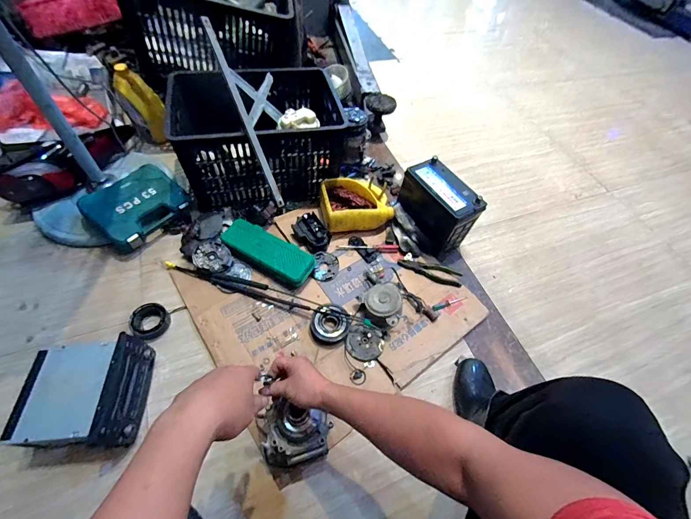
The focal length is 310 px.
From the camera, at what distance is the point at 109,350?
0.647 metres

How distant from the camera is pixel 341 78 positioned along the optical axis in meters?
1.379

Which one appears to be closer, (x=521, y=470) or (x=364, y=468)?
(x=521, y=470)

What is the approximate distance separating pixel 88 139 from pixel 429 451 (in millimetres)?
1297

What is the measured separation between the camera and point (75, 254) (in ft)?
2.955

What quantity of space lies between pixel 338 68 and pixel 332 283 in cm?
102.6

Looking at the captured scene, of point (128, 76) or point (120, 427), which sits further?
point (128, 76)

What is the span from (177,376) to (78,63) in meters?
1.319

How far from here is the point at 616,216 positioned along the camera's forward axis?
4.012ft

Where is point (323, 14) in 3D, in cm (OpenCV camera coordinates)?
(-12.6, -138.6, 175.3)

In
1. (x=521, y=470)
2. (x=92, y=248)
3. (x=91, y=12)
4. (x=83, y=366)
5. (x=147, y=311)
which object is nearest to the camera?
(x=521, y=470)

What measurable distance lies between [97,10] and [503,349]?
75.67 inches

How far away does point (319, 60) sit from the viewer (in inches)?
60.48

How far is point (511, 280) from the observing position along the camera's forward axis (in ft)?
3.328

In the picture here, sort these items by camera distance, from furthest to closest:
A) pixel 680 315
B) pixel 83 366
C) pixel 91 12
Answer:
pixel 91 12 → pixel 680 315 → pixel 83 366

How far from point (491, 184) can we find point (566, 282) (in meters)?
0.499

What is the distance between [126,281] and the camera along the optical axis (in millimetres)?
876

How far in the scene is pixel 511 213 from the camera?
4.122ft

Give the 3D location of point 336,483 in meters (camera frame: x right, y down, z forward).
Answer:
(-0.020, 0.475, 0.657)

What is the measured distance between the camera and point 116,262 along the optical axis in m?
0.904

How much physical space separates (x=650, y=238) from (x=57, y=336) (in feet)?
6.636

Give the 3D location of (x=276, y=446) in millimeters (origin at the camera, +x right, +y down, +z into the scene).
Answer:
(-129, 353, 584)

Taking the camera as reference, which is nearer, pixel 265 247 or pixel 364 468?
pixel 364 468
